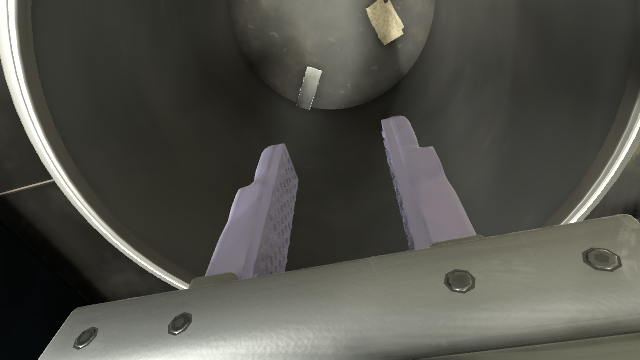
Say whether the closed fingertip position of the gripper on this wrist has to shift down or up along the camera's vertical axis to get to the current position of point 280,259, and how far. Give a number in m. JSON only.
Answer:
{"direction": "down", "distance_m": 0.038}

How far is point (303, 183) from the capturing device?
324 millimetres

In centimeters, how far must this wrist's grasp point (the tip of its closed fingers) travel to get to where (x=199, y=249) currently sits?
11.8

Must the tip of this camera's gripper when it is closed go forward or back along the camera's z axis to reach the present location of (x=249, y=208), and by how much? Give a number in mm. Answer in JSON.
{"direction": "back", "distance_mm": 38}

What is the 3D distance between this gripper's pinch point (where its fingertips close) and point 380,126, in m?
0.25

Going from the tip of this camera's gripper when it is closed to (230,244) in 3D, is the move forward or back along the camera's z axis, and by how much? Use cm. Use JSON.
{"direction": "back", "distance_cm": 5.1}

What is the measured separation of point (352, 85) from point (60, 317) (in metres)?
0.63

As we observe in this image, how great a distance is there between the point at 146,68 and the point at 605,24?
240 millimetres

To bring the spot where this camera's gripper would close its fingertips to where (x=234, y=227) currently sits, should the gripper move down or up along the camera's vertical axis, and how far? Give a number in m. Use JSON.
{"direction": "down", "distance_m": 0.027}

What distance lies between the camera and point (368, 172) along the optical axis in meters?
0.33

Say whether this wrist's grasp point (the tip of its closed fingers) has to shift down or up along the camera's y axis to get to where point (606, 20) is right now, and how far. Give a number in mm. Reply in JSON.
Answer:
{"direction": "up", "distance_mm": 50}

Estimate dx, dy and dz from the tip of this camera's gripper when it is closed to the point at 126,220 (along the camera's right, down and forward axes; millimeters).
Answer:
(-109, 34, 34)

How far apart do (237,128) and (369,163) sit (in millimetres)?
131

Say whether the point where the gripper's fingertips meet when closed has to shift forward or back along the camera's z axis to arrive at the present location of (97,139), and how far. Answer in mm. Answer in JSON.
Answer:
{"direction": "forward", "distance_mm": 27}

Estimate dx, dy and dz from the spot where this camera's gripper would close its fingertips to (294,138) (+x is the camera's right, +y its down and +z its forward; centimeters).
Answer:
(-3.6, -3.3, 23.7)

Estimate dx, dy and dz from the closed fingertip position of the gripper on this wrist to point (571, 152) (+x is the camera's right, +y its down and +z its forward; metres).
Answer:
(0.111, -0.001, 0.015)

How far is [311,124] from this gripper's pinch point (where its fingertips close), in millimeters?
283

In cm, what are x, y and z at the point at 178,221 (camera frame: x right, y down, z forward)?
(-8.7, 2.6, 21.8)

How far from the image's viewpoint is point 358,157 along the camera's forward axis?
1.179ft

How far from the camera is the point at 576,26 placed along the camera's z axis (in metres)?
0.16
